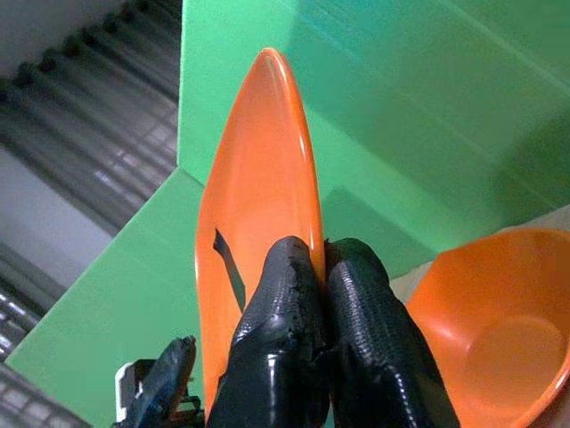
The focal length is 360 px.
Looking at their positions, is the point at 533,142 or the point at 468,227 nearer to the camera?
the point at 533,142

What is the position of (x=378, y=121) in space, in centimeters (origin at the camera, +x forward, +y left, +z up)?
(39.2, -10.2, 9.5)

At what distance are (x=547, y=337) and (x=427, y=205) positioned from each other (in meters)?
0.191

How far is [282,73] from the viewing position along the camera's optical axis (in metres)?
0.108

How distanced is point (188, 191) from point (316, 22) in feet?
1.751

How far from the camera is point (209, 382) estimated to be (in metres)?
0.231

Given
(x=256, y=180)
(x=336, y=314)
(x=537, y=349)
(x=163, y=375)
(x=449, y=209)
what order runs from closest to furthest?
(x=336, y=314) → (x=256, y=180) → (x=163, y=375) → (x=537, y=349) → (x=449, y=209)

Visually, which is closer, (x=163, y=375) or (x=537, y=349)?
(x=163, y=375)

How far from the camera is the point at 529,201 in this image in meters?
0.364

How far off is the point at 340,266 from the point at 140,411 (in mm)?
223

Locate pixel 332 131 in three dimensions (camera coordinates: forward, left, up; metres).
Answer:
(0.440, -0.057, 0.094)

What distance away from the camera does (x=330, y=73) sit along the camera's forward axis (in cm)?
38.1

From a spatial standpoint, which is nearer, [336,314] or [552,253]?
[336,314]

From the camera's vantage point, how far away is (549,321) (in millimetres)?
292

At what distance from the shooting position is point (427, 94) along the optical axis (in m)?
0.339

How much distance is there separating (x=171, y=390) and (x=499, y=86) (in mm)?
336

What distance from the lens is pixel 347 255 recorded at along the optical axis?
0.254 feet

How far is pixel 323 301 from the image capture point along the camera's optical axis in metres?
0.075

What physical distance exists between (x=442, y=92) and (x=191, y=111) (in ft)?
1.322

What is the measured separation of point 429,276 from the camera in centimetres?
35.9

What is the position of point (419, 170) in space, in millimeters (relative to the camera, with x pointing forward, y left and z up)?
(411, -153, 44)

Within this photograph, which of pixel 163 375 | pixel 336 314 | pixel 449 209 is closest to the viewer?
pixel 336 314
